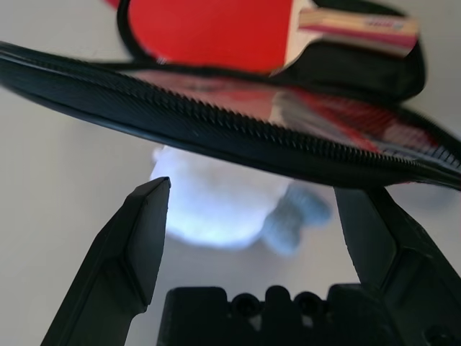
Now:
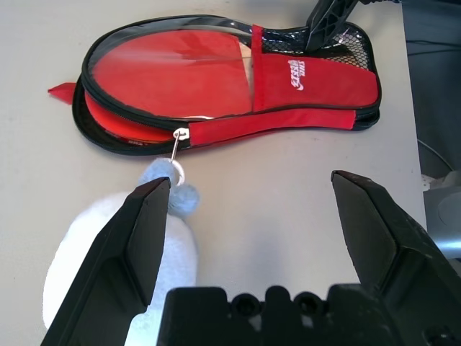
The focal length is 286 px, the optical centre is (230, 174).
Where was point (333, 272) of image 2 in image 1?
hidden
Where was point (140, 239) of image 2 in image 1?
on the gripper
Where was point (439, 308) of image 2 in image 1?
on the gripper
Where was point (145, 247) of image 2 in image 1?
on the gripper
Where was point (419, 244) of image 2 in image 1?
on the gripper
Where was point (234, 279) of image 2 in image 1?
[334, 226]
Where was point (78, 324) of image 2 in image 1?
on the gripper
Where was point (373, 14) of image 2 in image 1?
out of view
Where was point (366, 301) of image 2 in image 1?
on the gripper
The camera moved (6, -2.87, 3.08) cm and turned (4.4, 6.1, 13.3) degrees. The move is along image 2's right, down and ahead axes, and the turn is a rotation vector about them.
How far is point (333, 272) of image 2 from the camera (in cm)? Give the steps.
In image 1: hidden, so can't triangulate
Estimated depth: about 18.9 cm
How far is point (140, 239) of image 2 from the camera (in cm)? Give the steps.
In image 1: it moves with the camera, so can't triangulate
Estimated depth: about 8.8 cm
